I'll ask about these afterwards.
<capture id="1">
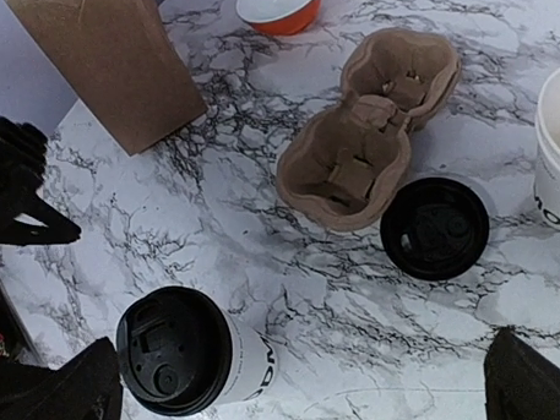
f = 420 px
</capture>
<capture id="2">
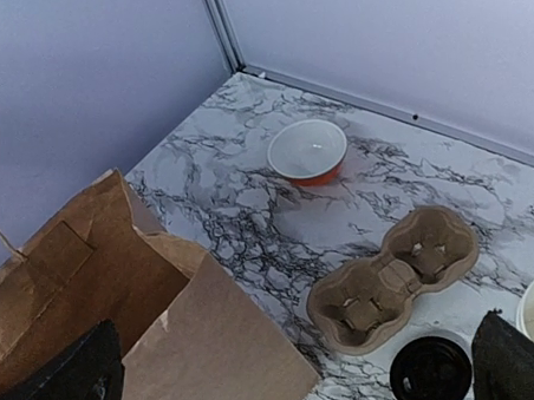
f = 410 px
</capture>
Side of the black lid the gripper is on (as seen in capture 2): left
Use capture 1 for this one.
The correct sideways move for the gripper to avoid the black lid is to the left.
